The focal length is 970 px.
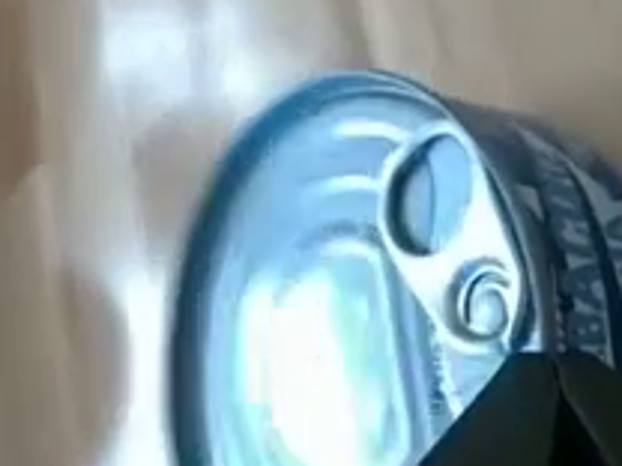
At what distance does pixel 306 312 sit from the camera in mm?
148

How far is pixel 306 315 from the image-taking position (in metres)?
0.148

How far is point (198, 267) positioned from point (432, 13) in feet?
0.205

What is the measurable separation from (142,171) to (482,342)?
0.497 feet

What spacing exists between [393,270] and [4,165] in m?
0.211

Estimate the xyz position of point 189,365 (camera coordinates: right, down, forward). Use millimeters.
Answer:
(-19, 22, 168)

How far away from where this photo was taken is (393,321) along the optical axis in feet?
0.439

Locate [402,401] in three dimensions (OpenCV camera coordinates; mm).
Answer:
(13, 23, 130)

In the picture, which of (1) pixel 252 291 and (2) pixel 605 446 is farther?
(1) pixel 252 291

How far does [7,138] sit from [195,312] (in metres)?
0.172

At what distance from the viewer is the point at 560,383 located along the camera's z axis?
9.3cm

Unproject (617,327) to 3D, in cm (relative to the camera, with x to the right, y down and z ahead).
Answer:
(4.0, 1.2, 12.1)

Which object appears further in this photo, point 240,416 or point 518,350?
point 240,416

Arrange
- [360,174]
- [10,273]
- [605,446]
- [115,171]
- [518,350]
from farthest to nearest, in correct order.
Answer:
1. [10,273]
2. [115,171]
3. [360,174]
4. [518,350]
5. [605,446]

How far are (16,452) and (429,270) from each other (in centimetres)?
20.2

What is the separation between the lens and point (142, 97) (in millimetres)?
256

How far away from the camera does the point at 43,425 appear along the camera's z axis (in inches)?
11.06

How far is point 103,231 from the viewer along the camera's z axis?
0.869 ft

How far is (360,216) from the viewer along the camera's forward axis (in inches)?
5.54

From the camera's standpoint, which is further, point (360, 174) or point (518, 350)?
point (360, 174)

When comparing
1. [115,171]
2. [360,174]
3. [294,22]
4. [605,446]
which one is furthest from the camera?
[115,171]

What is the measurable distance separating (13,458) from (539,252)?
21.8 centimetres

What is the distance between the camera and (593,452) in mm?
79
